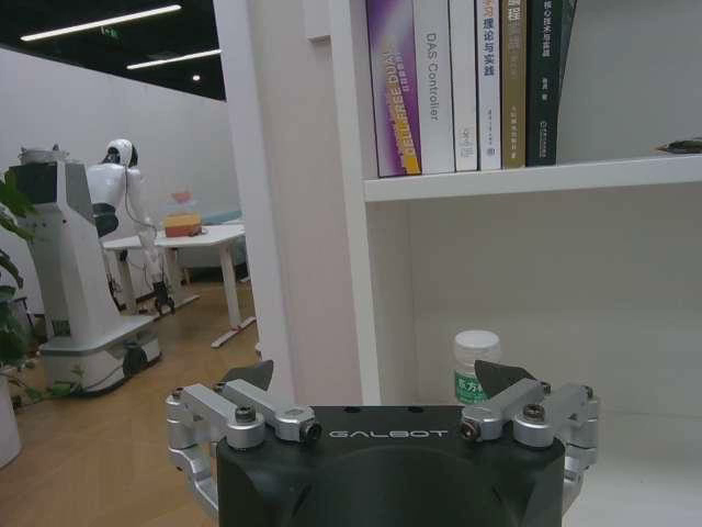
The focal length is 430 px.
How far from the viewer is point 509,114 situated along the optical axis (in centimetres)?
37.4

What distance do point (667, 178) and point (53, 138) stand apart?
3935mm

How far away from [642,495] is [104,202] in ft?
8.982

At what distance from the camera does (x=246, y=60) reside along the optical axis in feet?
1.996

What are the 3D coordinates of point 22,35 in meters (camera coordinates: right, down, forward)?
(-3.841, -2.752, 5.000)

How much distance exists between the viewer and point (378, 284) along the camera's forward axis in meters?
0.417

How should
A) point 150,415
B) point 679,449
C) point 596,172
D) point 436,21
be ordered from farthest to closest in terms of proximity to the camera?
point 150,415
point 679,449
point 436,21
point 596,172

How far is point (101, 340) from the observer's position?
231.8cm

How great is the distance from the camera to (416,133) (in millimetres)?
404

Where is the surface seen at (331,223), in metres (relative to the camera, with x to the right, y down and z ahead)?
(-0.029, -0.071, 0.643)

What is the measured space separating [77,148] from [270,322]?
139.31 inches

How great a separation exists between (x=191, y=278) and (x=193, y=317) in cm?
136.1

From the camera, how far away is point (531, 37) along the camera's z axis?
0.356m

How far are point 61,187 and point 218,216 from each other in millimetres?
2491

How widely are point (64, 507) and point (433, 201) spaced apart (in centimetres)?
178.5

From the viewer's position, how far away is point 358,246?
0.382 m

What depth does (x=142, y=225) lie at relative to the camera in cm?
259.8

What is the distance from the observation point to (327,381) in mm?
714

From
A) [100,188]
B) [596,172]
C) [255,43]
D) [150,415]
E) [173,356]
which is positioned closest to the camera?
[596,172]

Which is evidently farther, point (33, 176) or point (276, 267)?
point (33, 176)

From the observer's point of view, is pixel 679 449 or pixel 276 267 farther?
pixel 276 267

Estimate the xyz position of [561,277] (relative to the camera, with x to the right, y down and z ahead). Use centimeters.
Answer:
(27.8, 0.8, 56.9)

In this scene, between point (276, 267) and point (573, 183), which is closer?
point (573, 183)
